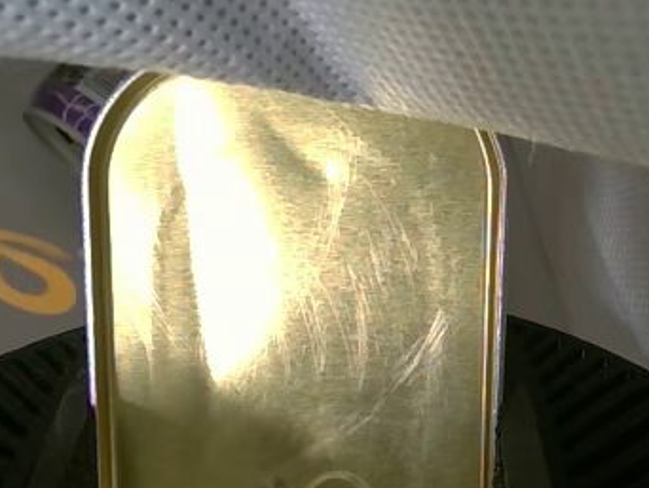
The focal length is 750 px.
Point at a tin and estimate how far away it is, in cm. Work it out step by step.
Pixel: (321, 401)
Endpoints: (97, 409), (496, 409)
Size in pixels = 496 - 97 = 399 px
Real size: about 5.2 cm
Depth = focal length * real size / size in pixels = 750 * 5.2 / 399 = 9.8 cm
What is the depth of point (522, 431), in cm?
8.9
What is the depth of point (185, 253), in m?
0.10
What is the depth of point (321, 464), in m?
0.10
